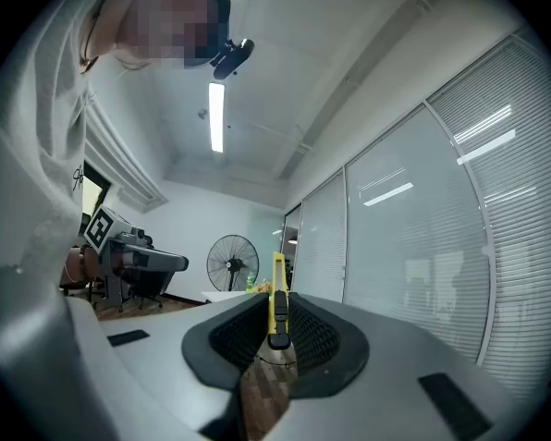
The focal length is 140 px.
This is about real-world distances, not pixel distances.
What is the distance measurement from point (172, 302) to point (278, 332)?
314.4 cm

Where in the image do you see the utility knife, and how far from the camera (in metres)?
(276, 305), 0.101 metres

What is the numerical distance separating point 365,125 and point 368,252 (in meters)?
1.412

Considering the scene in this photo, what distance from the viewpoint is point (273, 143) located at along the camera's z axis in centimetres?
272.5

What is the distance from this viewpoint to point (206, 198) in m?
2.944

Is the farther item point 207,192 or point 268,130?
point 207,192

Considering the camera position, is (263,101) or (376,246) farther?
(263,101)

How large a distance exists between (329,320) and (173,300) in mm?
3341

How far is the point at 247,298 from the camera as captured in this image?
99 mm

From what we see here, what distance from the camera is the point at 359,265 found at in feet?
3.468

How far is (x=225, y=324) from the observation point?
0.210 feet

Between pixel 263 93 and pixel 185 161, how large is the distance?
97.30 inches

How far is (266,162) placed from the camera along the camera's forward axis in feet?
10.713

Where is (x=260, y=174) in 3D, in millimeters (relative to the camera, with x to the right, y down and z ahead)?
(-400, -1207, 3535)

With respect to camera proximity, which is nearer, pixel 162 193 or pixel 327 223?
pixel 327 223

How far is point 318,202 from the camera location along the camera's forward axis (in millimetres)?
1999

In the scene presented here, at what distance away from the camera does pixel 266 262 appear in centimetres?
293.6

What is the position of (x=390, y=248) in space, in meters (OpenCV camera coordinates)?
(0.824, 0.196, 0.817)
